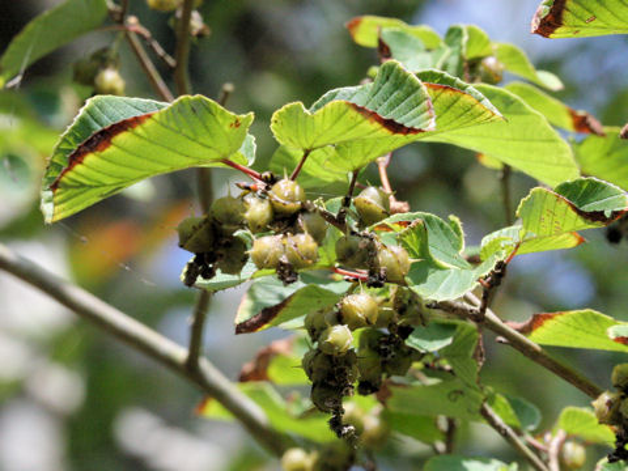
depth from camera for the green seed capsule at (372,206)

29.0 centimetres

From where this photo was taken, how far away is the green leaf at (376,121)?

27.0 centimetres

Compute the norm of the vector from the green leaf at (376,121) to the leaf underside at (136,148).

5.5 centimetres

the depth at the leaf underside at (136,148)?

27.1 centimetres

